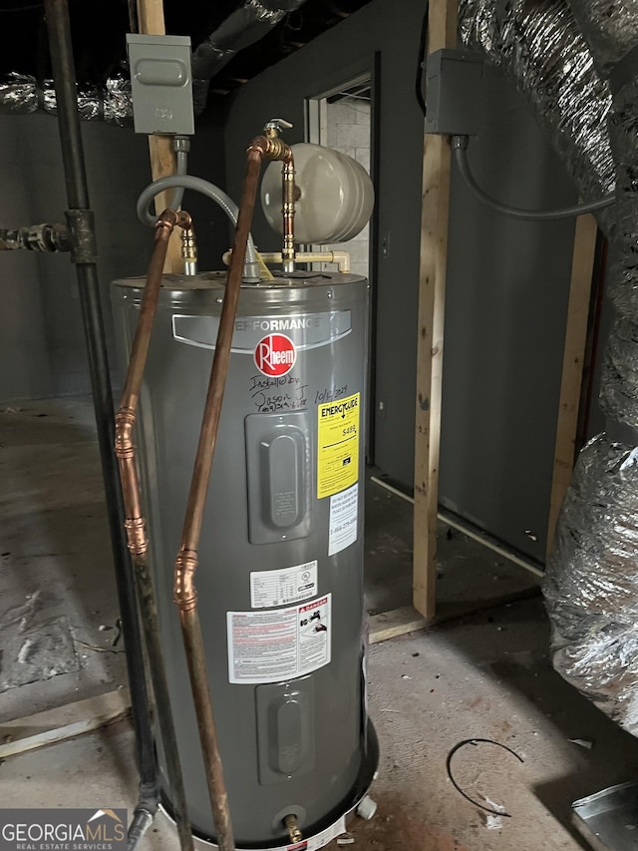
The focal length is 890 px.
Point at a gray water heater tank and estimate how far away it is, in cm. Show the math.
Position in the image: (263, 544)
Edges: (247, 288), (287, 847)
Span in the image = √((287 - 247)² + (847 - 288)²) = 560 px
True span ≈ 118.3 cm
Depth = focal length · true span / span in the image = 890 · 118.3 / 560 = 188.0 cm
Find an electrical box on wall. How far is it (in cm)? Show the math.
Position in the image: (160, 84)
Edges: (155, 36), (167, 134)
Span in the image = √((167 - 155)² + (134 - 36)²) = 99 px
True span ≈ 22.0 cm
Depth = focal length · true span / span in the image = 890 · 22.0 / 99 = 197.8 cm
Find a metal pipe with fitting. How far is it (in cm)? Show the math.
Position in the image: (286, 194)
Edges: (278, 118), (292, 271)
Span in the image = √((292 - 278)² + (271 - 118)²) = 154 px
True span ≈ 33.2 cm
Depth = focal length · true span / span in the image = 890 · 33.2 / 154 = 191.9 cm
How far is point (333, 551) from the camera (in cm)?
195.0
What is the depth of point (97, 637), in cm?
290.6
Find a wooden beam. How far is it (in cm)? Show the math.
Position in the image: (573, 365)
Edges: (546, 554), (588, 215)
Span in the image = √((588 - 546)² + (554 - 215)²) = 342 px
True span ≈ 105.0 cm
Depth = focal length · true span / span in the image = 890 · 105.0 / 342 = 273.2 cm
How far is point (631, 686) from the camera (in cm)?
210.3
